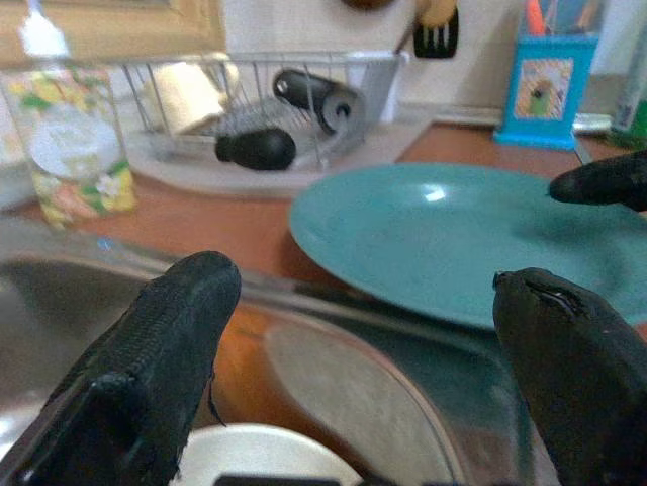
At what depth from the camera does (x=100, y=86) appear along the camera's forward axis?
334 mm

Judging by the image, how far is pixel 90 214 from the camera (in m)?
0.356

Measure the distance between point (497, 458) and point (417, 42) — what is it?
2.338 feet

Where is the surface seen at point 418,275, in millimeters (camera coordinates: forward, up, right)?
(255, -19, 57)

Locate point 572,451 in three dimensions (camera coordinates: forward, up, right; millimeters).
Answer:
(69, -35, 42)

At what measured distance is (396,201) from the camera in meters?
0.344

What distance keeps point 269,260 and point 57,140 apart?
0.201 m

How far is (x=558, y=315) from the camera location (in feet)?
0.246

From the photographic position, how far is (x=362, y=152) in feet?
1.660

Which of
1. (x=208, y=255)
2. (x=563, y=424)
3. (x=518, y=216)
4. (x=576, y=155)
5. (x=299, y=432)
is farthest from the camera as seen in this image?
(x=576, y=155)

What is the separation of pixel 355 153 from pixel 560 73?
0.321m

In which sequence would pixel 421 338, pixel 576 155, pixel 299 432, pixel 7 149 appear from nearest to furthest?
1. pixel 421 338
2. pixel 299 432
3. pixel 7 149
4. pixel 576 155

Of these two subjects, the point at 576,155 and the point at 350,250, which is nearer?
the point at 350,250

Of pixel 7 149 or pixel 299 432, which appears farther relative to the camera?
pixel 7 149

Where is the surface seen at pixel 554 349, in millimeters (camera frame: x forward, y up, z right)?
(75, -19, 42)

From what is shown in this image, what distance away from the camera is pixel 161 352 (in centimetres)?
6.4

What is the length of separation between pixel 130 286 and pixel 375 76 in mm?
444

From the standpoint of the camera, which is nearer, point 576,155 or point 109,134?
point 109,134

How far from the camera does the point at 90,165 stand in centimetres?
34.2

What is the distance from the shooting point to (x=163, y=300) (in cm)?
7.3

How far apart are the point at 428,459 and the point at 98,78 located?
1.186 ft

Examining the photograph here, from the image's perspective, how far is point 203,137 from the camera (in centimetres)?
44.4

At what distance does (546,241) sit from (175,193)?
0.339 meters
